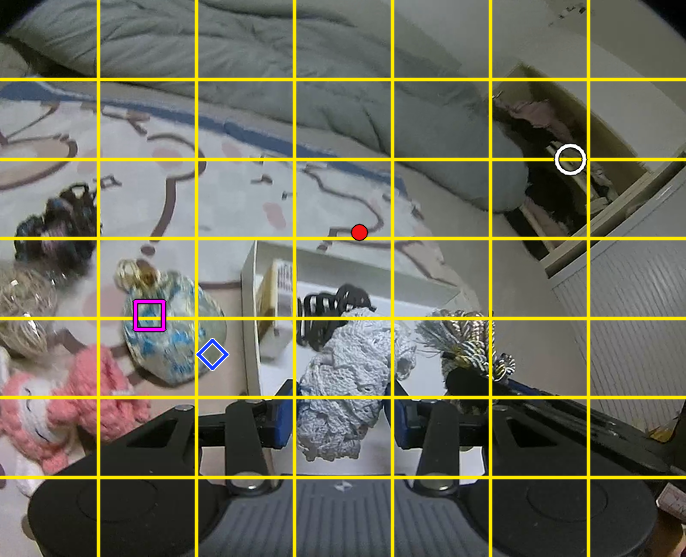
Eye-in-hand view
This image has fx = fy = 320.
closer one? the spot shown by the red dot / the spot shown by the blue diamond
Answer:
The spot shown by the blue diamond
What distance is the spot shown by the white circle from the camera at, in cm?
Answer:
90.8 cm
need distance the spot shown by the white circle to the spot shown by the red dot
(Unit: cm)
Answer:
107.6 cm
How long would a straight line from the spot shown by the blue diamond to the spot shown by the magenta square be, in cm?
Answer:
6.1 cm
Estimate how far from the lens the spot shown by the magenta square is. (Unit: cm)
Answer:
21.6 cm
